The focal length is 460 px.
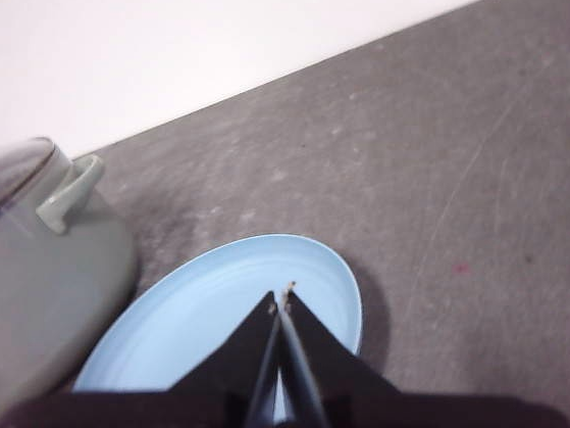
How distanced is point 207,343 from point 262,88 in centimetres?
52.8

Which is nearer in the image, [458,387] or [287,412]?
[287,412]

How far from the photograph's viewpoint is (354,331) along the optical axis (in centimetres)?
24.9

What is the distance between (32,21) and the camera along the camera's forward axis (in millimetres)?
736

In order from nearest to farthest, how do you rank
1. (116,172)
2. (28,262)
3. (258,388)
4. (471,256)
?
(258,388) < (471,256) < (28,262) < (116,172)

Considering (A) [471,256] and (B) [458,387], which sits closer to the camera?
(B) [458,387]

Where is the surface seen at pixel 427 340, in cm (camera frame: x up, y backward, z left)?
(-6.9, -25.2, -7.8)

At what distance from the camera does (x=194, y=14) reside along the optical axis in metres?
0.707

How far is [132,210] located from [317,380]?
0.534 meters

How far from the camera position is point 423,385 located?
234 mm

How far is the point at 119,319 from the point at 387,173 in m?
0.248

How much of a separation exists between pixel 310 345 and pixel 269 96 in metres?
0.643

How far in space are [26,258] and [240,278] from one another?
0.150m

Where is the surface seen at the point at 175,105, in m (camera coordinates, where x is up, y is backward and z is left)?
(0.190, -0.805, 0.191)

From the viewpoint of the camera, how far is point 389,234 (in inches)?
13.17

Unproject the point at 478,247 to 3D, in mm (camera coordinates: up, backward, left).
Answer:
(-21, -289, -121)

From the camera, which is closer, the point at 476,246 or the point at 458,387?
the point at 458,387

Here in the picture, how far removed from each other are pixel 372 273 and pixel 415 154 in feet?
0.457

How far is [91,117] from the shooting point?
83.3cm

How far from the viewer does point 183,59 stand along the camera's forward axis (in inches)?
29.61

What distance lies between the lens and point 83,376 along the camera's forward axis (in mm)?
313

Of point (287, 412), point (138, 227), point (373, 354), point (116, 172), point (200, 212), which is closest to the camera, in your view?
point (287, 412)

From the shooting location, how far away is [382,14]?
0.680 metres
